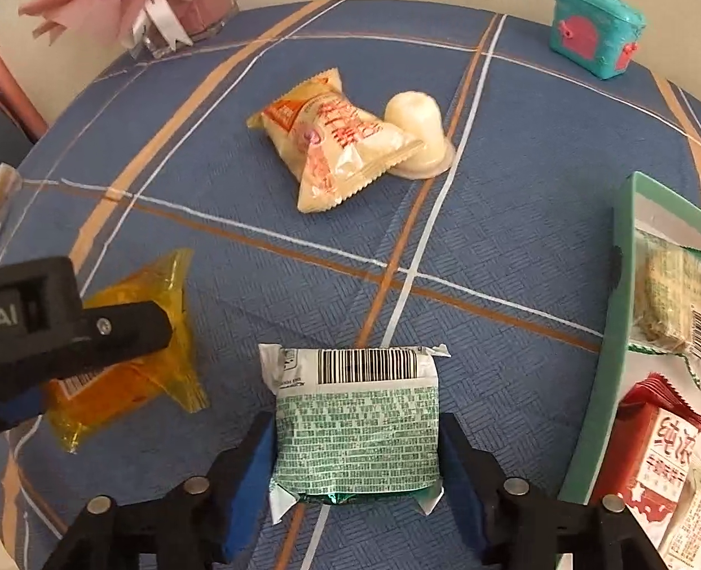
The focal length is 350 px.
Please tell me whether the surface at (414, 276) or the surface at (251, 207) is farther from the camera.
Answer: the surface at (251, 207)
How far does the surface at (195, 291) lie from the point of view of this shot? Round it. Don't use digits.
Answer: seventeen centimetres
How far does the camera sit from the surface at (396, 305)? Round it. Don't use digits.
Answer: fifteen centimetres
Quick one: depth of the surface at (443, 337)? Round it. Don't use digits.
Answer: fourteen centimetres
